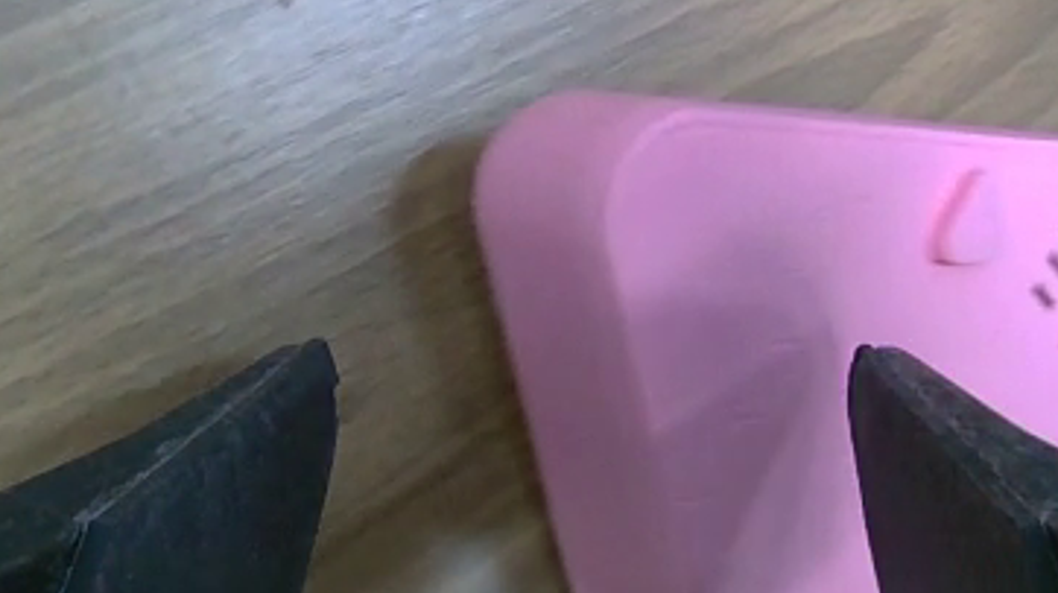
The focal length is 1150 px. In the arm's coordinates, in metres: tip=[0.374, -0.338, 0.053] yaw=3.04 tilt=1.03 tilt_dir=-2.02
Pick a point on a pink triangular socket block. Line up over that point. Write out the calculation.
Pink triangular socket block: pixel (697, 261)
Going straight down, the gripper lands at: (591, 365)
Error right in the picture ≈ 0.008 m
Error up in the picture ≈ 0.013 m
Picture right, in the arm's axes = (cos(yaw), sin(yaw)) = (cos(3.04), sin(3.04)) = (-0.995, 0.101)
Picture up, in the arm's axes = (-sin(yaw), cos(yaw)) = (-0.101, -0.995)
Move = error right × picture right + error up × picture up = 0.008 × (-0.995, 0.101) + 0.013 × (-0.101, -0.995) = (-0.009, -0.012) m
Target = tip + move = (0.374, -0.338) + (-0.009, -0.012) = (0.365, -0.350) m
Length of the move = √((-0.009)² + (-0.012)²) = 0.015 m
Lined up to begin with (within 0.02 m)? 0.015 < 0.02, so yes
